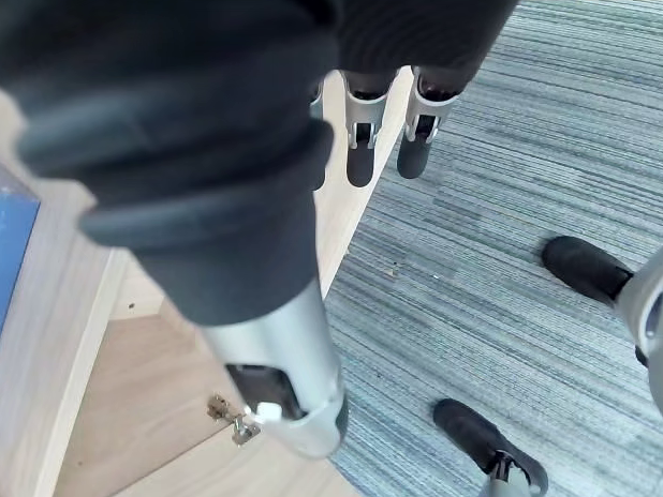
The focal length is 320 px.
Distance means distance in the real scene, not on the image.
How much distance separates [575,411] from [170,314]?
0.790 m

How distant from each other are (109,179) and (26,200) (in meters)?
0.351

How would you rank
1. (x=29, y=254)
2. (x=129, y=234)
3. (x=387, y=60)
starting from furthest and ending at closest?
(x=29, y=254) > (x=387, y=60) > (x=129, y=234)

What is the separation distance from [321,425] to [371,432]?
0.635 m

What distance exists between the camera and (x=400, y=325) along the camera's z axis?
2.029ft

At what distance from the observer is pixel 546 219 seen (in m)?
0.539

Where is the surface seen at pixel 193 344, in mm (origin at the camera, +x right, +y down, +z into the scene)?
(-305, 211, 703)

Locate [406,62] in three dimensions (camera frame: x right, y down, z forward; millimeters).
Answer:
(17, -43, 78)

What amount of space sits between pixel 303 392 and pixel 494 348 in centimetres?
57.7

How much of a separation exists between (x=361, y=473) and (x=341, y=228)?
483 mm

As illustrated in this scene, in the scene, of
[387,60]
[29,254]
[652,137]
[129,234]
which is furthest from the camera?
[652,137]

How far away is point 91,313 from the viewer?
26.4 centimetres

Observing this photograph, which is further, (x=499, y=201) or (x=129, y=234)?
(x=499, y=201)

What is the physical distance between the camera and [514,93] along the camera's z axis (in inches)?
22.44

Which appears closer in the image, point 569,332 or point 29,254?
point 29,254

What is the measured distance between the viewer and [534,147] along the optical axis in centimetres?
55.3

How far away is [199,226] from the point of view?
4.6cm

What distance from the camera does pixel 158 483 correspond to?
1.283 ft

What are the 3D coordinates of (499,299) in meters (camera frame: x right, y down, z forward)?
(0.282, 0.086, 0.557)

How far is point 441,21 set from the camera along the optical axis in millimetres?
67

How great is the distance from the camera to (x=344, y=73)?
0.128m

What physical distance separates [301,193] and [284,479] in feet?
1.943

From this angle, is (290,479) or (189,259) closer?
(189,259)
